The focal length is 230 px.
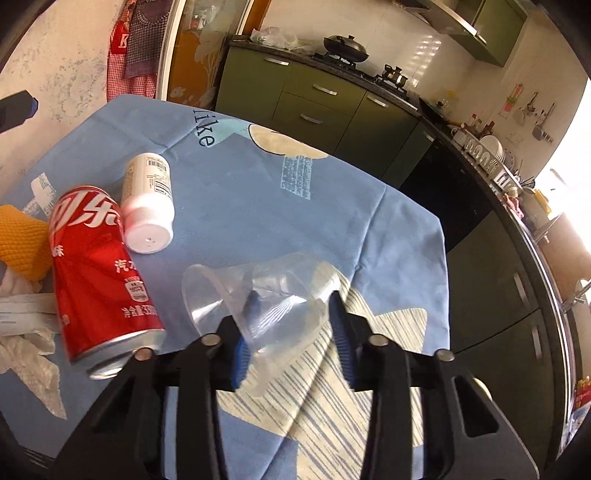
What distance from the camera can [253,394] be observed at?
12.4cm

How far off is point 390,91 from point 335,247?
1475 millimetres

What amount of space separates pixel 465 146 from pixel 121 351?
1.565 m

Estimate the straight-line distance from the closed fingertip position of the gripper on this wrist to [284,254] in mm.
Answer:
77

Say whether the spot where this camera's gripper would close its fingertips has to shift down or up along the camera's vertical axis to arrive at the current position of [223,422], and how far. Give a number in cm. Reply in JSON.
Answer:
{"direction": "down", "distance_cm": 7.7}

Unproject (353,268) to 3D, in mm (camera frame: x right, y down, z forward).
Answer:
(59, 26, 218)

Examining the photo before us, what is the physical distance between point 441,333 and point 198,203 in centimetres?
29.8

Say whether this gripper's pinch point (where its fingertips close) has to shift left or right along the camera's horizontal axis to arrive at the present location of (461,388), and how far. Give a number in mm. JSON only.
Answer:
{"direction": "right", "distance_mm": 55}

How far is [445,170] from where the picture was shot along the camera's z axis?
0.865 m

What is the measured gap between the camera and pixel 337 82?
1068 millimetres

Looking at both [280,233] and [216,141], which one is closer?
[280,233]

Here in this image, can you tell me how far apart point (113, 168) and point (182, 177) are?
0.093m

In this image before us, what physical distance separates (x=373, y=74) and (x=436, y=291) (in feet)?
5.941

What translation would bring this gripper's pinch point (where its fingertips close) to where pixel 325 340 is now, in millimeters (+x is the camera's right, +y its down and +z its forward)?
(24, 40, 35)

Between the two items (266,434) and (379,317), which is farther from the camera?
(379,317)

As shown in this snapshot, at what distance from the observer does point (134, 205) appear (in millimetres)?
131

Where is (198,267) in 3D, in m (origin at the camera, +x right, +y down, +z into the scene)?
(-0.070, 0.019, 0.159)

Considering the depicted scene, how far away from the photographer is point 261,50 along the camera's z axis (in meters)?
0.953

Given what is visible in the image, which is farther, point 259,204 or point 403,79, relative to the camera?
point 403,79

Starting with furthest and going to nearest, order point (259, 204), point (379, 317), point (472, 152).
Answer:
point (472, 152) > point (259, 204) > point (379, 317)

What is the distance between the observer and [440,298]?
237 millimetres

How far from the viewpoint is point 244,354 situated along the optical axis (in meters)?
0.084

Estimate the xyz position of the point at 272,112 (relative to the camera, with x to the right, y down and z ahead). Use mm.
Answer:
(-127, -813, 1258)

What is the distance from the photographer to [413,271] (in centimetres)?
24.6

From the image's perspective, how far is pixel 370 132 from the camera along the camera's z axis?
1.271 m

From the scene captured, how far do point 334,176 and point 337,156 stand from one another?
128.9cm

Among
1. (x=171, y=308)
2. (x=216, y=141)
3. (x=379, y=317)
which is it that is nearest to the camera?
(x=171, y=308)
